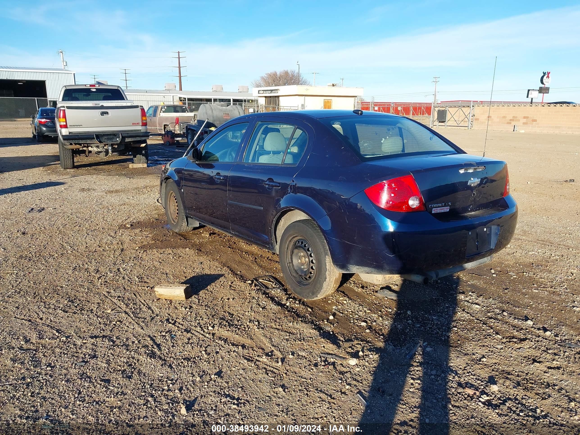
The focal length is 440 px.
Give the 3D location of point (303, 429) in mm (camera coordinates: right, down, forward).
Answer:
(75, 1216, 2535)

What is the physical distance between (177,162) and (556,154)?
16.1 meters

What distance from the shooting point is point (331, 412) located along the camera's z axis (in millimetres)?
2654

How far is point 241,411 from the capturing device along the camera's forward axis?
267cm

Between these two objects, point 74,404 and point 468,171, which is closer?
point 74,404

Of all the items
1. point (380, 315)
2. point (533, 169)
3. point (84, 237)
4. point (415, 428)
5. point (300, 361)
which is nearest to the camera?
point (415, 428)

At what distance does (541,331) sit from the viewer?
3566 millimetres

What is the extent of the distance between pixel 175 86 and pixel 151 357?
60881 millimetres

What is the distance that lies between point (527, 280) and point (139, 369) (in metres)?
3.83

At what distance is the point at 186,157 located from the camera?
593cm

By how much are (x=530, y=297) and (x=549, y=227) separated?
115 inches

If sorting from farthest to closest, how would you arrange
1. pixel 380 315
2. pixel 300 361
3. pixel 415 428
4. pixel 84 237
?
1. pixel 84 237
2. pixel 380 315
3. pixel 300 361
4. pixel 415 428

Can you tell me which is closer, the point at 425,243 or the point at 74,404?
the point at 74,404

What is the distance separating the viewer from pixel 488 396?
2.79 meters

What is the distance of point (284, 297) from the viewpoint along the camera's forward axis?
4191 mm

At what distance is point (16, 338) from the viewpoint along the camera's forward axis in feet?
11.4

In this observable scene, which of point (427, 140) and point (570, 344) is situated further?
point (427, 140)

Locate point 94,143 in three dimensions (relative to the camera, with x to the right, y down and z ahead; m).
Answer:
(-5.09, -1.93, 11.55)

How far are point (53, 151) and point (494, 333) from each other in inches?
726

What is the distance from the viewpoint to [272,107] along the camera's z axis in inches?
1667

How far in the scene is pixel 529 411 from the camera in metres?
2.64

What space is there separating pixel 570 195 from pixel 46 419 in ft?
31.9

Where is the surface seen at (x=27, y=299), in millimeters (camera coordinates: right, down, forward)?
(-2477, 770, 4176)
